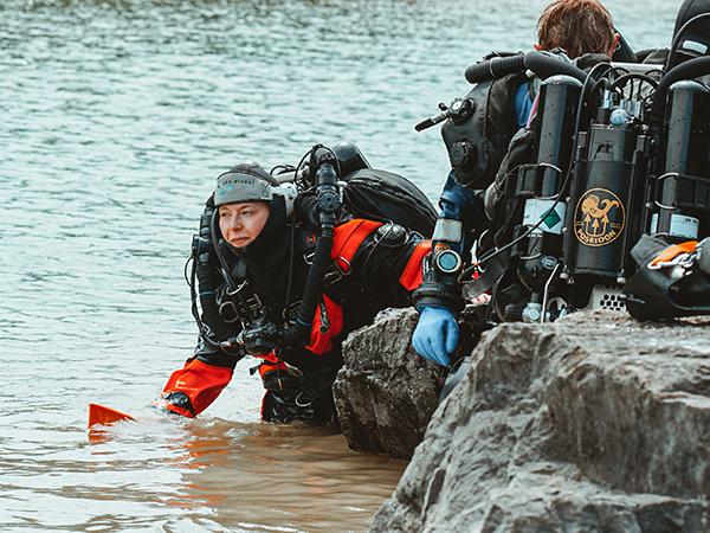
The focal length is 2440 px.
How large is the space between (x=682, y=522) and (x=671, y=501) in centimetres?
5

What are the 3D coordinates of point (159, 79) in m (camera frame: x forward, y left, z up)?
(39.86, 3.20, 3.04)

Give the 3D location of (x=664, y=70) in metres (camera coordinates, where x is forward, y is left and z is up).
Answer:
(7.56, -0.96, 0.61)

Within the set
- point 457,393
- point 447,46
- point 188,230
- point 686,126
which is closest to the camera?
point 457,393

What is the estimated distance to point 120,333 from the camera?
1472 centimetres

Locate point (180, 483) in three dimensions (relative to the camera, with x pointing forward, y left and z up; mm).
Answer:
(8646, 618, -769)

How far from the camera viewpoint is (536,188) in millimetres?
7414

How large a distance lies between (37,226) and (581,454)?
15.9m

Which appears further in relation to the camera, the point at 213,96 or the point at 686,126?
the point at 213,96

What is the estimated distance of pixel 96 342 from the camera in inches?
563

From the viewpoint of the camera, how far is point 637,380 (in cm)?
481

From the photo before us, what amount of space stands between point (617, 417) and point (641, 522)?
0.27 m

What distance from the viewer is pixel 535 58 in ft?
24.5

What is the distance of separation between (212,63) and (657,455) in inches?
1548

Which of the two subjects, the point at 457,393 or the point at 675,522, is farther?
the point at 457,393

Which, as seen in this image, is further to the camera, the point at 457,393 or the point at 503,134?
the point at 503,134

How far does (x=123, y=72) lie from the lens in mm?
40560

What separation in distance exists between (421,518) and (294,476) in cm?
337

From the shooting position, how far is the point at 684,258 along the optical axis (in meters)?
5.90

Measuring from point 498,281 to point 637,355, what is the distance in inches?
108

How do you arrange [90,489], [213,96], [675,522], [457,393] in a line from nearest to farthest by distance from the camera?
[675,522], [457,393], [90,489], [213,96]

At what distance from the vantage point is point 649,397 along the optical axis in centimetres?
474

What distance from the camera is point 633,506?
15.3ft
